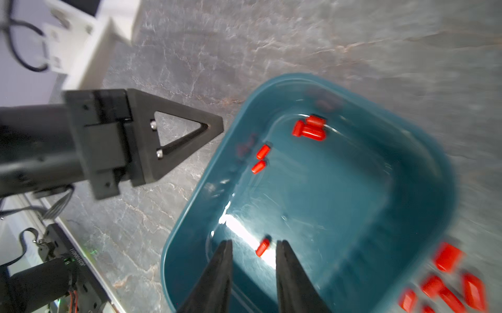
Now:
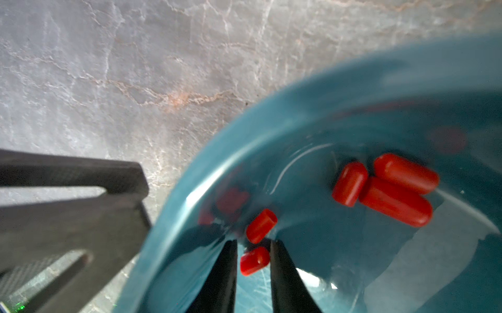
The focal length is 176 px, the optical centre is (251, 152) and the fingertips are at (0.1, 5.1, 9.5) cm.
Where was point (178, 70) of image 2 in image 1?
[228, 89]
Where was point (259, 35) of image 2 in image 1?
[263, 75]
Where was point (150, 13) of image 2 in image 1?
[217, 66]
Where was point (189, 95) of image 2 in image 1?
[232, 99]
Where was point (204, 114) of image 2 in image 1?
[238, 107]
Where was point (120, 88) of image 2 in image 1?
[198, 98]
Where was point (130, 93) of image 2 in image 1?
[203, 99]
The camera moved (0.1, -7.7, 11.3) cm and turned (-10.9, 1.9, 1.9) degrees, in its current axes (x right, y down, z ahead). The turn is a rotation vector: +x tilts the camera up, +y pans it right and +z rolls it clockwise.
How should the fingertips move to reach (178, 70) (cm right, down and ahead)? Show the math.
Match in image 1: (228, 89)
Lens distortion: small
With the camera's turn undone = (228, 89) rotated by (10.9, -1.9, -1.9) degrees = (217, 48)
Disparity in x = 217 - 178 = 39 px
Pixels from centre = 217 - 251 = -34 px
Depth = (focal length × move right - pixels from centre × move ahead) / disparity = (176 × 0.1 - (-34) × 11.3) / 39 = (17.6 - (-384.2)) / 39 = 401.8 / 39 = 10.3 cm
Right of the camera ≈ -4.3 cm
Down from the camera ≈ -4.5 cm
Offset = (right, down, depth) - fingertips = (-4.3, -4.5, 10.3) - (0.1, 5.1, 9.5) = (-4.4, -9.6, 0.8) cm
Is that point where the fingertips would close? no
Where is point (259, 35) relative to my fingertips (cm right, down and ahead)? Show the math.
Match in image 1: (263, 75)
Lens distortion: small
With the camera's turn undone = (263, 75) rotated by (10.9, -1.9, -1.9) degrees = (255, 31)
Disparity in x = 255 - 259 = -4 px, too small to triangulate
Depth ≈ 8.7 cm
Right of the camera ≈ 0.4 cm
Down from the camera ≈ -5.4 cm
Offset = (right, down, depth) - fingertips = (0.4, -5.4, 8.7) - (0.1, 5.1, 9.5) = (0.3, -10.5, -0.8) cm
Is that point where the fingertips would close? no
